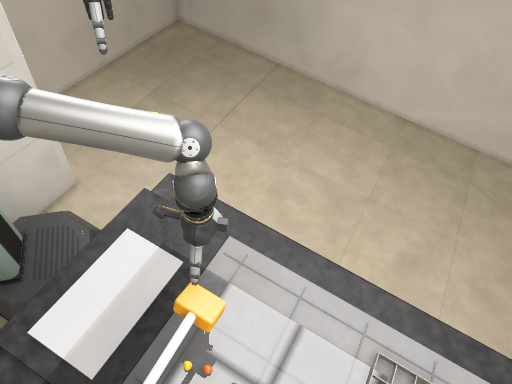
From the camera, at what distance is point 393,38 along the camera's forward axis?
262.6 centimetres

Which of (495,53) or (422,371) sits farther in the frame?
(495,53)

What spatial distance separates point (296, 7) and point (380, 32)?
26.79 inches

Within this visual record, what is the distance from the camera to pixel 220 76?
3023 mm

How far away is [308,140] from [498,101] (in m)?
1.36

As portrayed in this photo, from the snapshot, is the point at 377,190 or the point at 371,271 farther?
the point at 377,190

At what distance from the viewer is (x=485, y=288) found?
83.82 inches

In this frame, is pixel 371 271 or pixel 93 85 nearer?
pixel 371 271

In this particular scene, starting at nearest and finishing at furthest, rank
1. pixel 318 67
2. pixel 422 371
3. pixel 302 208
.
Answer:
pixel 422 371, pixel 302 208, pixel 318 67

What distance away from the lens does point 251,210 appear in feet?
7.37

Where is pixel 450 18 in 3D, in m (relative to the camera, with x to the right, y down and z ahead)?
(1.276, -1.138, 2.370)

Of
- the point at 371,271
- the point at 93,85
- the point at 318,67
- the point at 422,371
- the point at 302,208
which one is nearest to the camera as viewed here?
the point at 422,371

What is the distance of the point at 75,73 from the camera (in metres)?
2.69

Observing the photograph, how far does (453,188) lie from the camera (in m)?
2.59

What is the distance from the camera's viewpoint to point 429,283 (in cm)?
210.1

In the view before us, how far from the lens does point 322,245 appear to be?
2.16 meters

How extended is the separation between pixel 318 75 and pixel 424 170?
3.931 feet

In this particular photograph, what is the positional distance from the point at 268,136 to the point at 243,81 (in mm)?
658

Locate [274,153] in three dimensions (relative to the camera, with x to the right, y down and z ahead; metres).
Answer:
(0.132, -0.274, 2.568)

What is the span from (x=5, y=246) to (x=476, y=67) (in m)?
2.94

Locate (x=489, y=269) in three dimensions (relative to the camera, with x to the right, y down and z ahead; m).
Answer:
(1.430, 0.475, 2.213)

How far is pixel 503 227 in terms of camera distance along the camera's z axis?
2.43 metres

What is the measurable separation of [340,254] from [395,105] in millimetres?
1505
